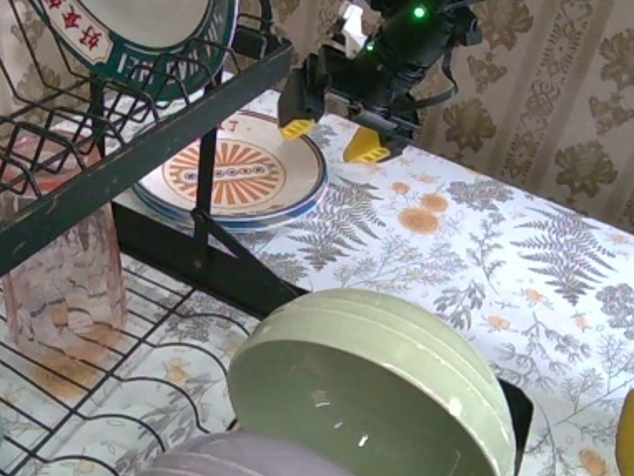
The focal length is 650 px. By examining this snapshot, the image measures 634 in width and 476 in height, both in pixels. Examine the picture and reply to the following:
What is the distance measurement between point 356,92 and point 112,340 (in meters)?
0.29

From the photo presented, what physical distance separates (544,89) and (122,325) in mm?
523

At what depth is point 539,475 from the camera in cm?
45.6

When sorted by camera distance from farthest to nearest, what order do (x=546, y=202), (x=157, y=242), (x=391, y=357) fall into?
(x=546, y=202)
(x=157, y=242)
(x=391, y=357)

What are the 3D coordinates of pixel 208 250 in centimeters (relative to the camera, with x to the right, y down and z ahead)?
(-8.0, 0.9, 47.7)

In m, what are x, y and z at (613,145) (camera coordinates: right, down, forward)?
(0.323, -0.102, 0.721)

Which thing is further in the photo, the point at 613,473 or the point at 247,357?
the point at 613,473

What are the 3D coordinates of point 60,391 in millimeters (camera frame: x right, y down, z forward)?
(-177, 106, 444)

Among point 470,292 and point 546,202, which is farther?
point 546,202

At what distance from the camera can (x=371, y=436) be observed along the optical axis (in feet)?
1.25

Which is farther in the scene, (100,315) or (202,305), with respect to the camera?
(202,305)

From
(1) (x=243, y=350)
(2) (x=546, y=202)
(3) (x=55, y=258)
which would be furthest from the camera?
(2) (x=546, y=202)

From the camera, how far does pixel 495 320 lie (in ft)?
1.86

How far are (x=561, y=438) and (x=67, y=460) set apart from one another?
0.34 metres

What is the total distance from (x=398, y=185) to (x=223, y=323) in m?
0.28

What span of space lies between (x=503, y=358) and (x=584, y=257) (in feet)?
0.60

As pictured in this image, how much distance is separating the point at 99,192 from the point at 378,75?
1.190 ft

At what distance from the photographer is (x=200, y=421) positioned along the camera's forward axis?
445mm

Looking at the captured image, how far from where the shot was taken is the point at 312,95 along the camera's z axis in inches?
22.61

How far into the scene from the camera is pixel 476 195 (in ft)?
2.34

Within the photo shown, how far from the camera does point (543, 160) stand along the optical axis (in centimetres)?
77.2

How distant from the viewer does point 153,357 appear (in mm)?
480

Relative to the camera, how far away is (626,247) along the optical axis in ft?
2.23
